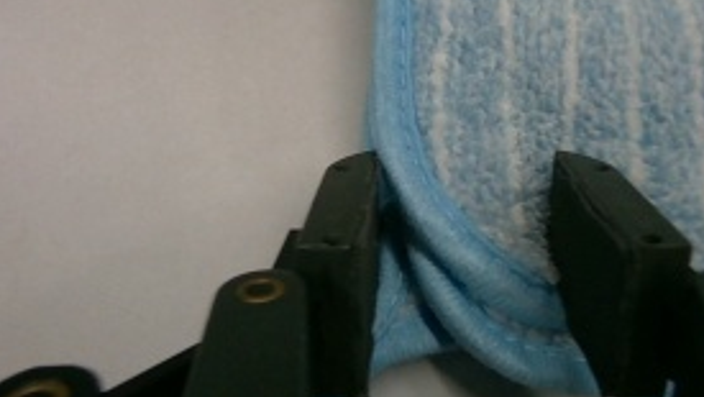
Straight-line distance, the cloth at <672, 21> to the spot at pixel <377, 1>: 2.6 inches.
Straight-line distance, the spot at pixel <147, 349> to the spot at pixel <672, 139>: 4.3 inches.
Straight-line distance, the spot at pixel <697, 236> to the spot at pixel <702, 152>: 0.7 inches.
